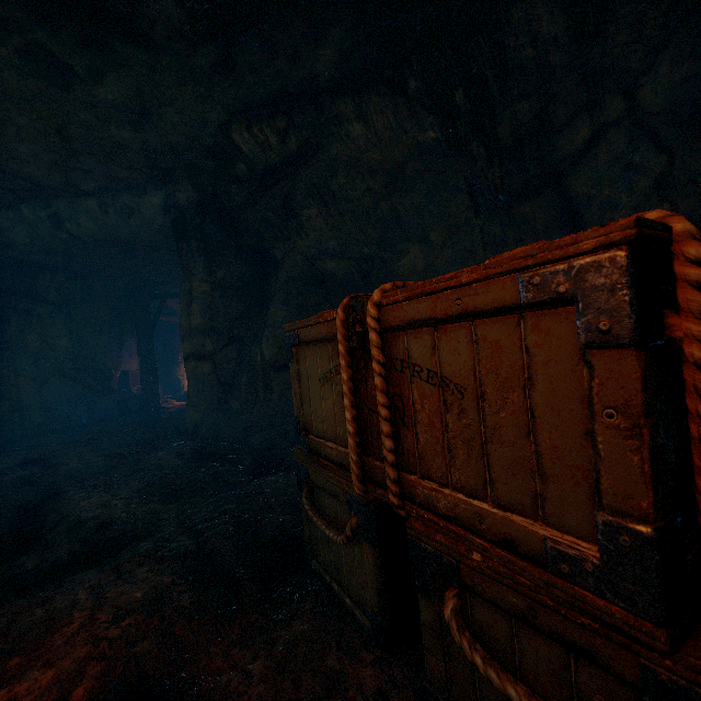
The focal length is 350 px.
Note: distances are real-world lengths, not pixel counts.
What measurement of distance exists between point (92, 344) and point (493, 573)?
516 inches

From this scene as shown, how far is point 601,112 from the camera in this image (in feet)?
12.9

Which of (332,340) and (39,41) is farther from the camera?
(39,41)

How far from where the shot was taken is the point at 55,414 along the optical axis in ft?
31.2

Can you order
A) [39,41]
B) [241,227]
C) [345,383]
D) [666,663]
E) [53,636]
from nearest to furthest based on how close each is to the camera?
[666,663] < [345,383] < [53,636] < [39,41] < [241,227]

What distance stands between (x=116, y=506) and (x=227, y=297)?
14.5 feet

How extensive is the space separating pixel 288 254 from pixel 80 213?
4.62m

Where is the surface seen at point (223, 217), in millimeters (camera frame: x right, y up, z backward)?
(-2505, 2636, -6941)

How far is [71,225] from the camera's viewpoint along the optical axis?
7.58 meters

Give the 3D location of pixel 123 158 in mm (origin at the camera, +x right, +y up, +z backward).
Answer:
(-3929, 3323, -6059)

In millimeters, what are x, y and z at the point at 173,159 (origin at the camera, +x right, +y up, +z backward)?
(-3115, 3366, -6172)

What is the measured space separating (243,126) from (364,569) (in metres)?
5.87

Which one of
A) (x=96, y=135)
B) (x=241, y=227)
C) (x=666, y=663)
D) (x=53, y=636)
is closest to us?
(x=666, y=663)

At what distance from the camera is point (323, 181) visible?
231 inches

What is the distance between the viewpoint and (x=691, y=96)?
3471mm

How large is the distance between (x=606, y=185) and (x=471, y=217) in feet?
5.63

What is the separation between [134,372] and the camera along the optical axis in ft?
49.4

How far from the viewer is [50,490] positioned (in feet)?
15.9

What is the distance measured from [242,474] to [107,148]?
5.71m

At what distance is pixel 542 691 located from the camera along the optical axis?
101 cm

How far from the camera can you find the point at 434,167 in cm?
528

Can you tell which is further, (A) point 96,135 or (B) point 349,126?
(A) point 96,135

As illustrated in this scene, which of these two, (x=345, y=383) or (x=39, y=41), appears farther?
(x=39, y=41)
